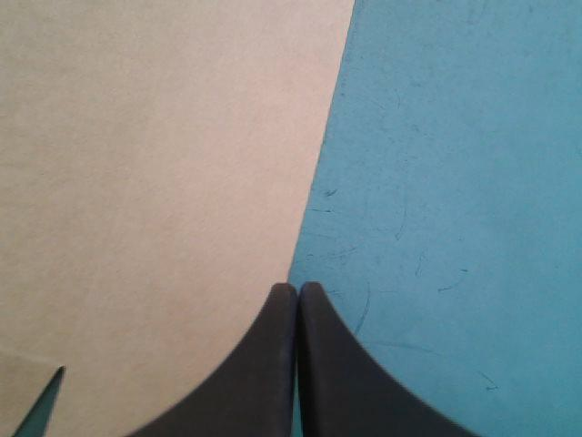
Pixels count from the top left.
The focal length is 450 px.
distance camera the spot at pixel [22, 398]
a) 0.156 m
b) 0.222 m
b
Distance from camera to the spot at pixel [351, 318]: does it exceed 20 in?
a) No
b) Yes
a
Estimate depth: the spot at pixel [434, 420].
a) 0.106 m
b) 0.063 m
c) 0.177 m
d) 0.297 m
b
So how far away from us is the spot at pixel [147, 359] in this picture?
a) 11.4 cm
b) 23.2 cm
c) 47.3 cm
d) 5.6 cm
b
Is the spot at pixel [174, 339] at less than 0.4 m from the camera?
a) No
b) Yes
b
